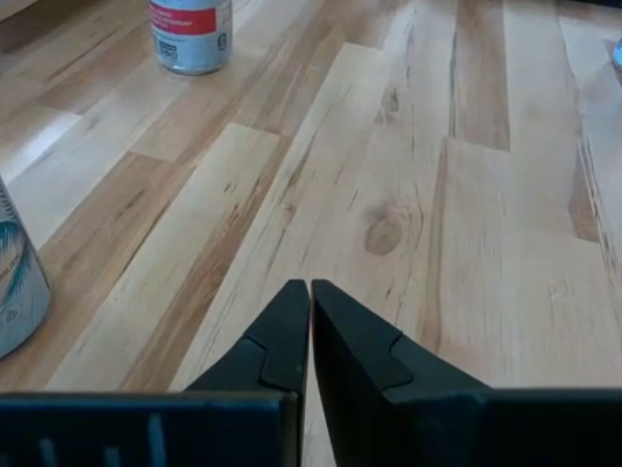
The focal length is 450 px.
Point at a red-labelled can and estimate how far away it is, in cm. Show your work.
Location: (188, 21)
Endpoints: (151, 24), (231, 24)
Size in pixels = 231 - 151 = 80 px
Actual size ≈ 5.4 cm
Depth = focal length * actual size / size in pixels = 450 * 5.4 / 80 = 30.4 cm
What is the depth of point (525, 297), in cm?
20.8
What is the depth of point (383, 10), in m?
0.422
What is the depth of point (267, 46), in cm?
35.9
